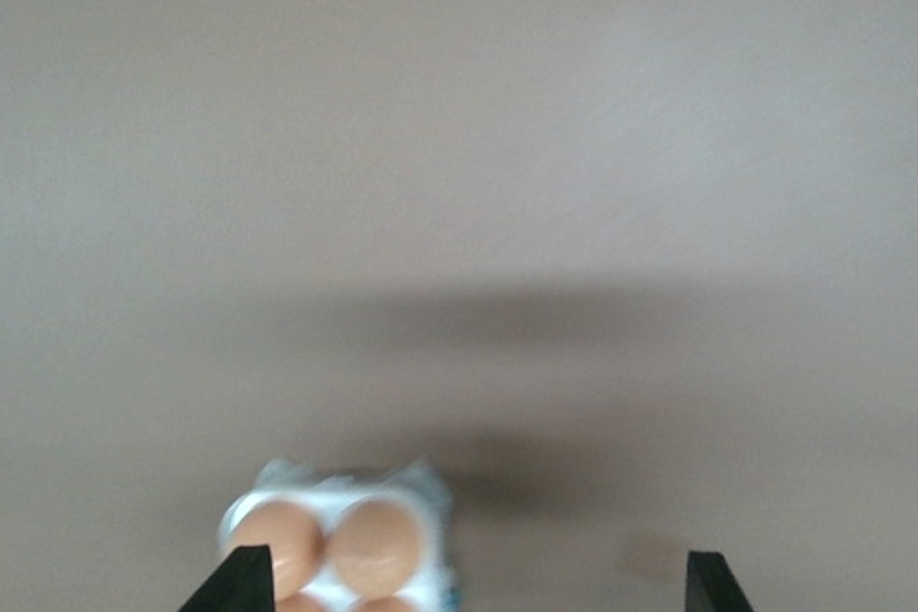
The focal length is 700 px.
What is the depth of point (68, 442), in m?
0.367
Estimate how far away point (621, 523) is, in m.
0.339
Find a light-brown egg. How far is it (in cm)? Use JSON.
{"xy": [376, 542], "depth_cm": 30.4}
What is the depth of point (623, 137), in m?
0.318
